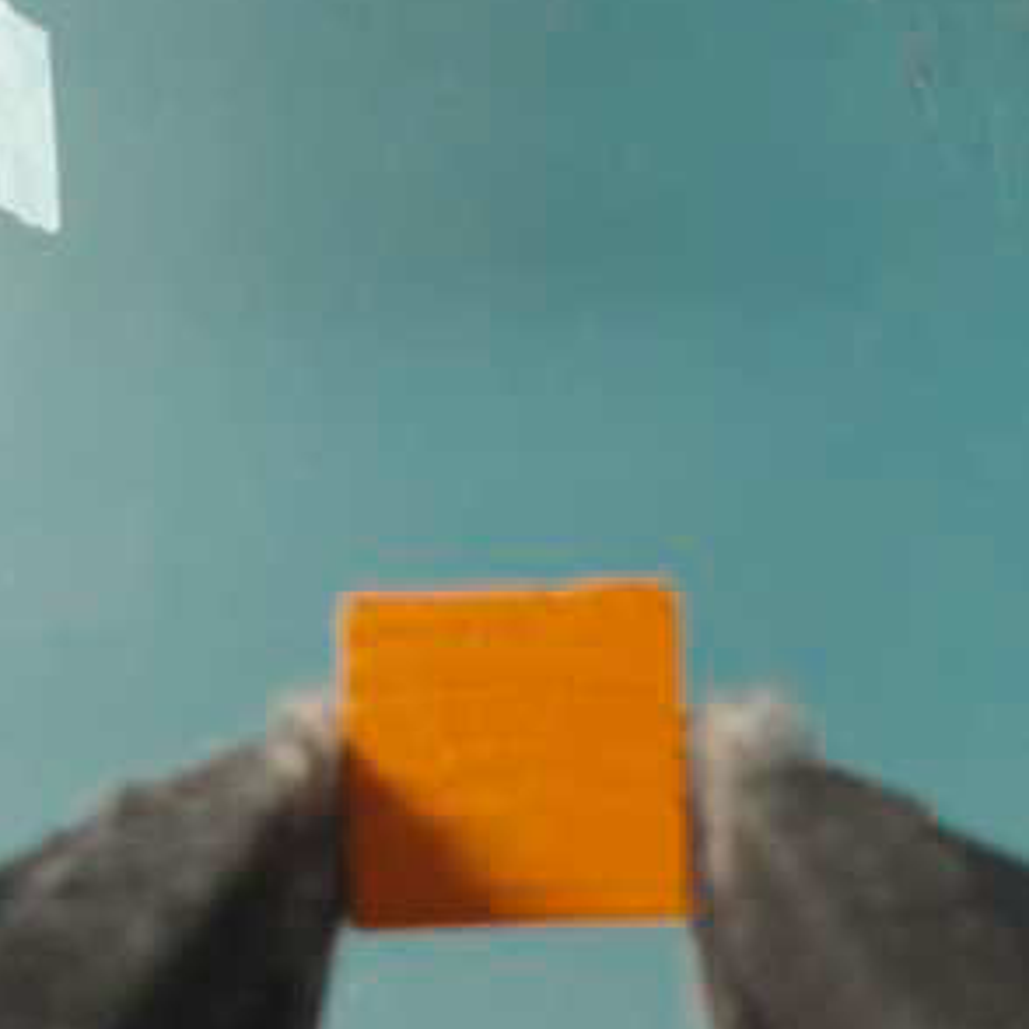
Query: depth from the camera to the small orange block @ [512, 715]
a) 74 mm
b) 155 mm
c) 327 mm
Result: b) 155 mm
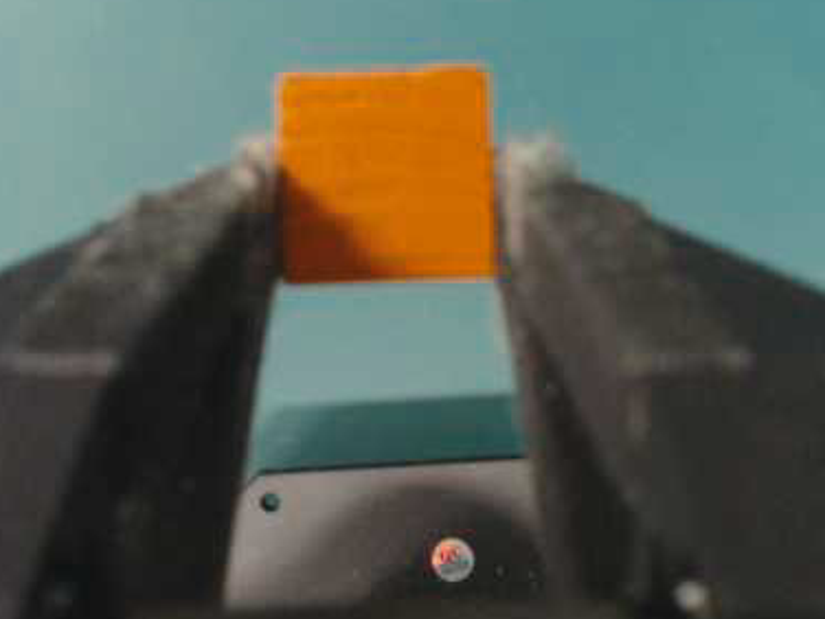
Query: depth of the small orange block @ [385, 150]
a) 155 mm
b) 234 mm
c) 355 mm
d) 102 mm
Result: a) 155 mm
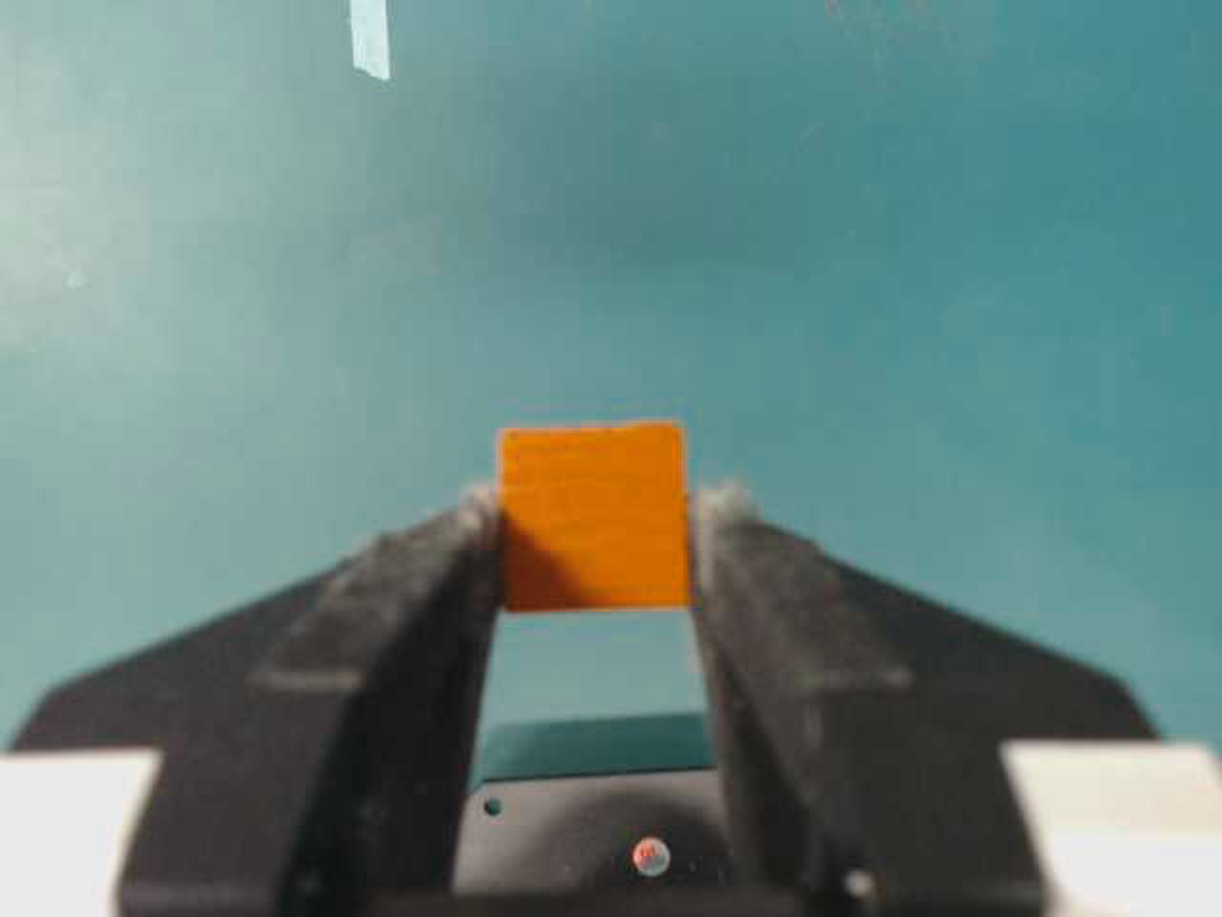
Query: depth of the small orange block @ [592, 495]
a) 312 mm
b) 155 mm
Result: b) 155 mm
